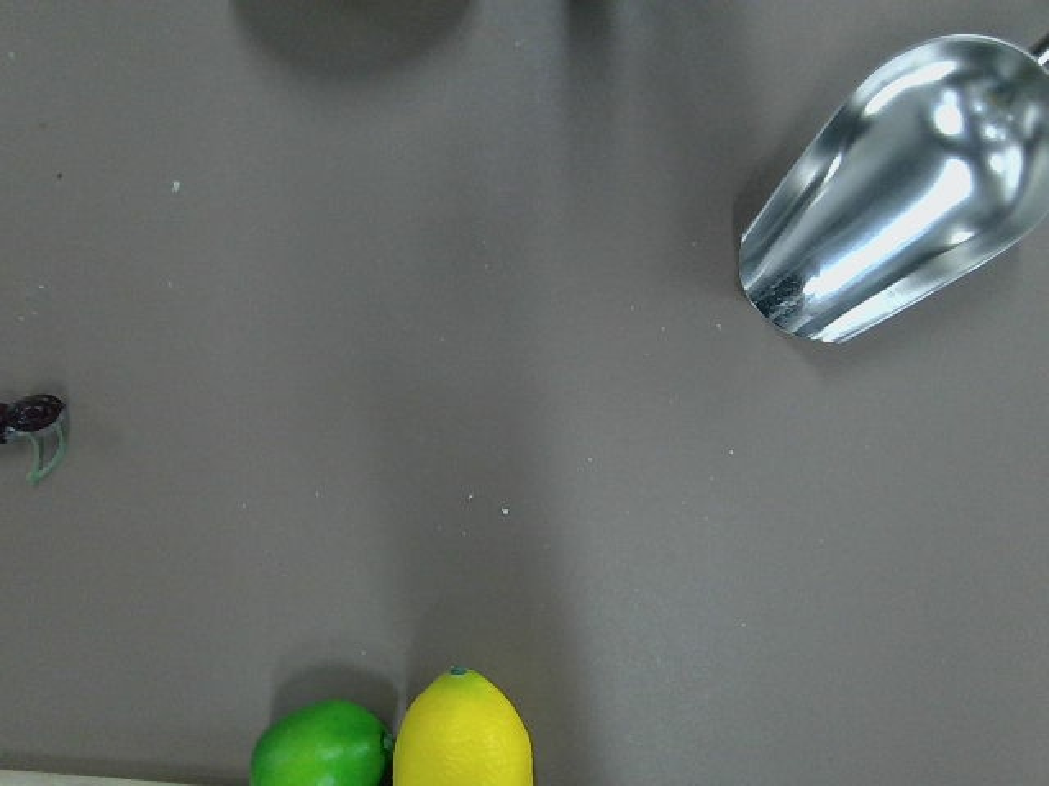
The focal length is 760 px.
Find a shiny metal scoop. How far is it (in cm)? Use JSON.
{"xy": [923, 179], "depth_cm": 33.9}
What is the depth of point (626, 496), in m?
0.383
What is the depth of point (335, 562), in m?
0.401
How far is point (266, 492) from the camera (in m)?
0.404
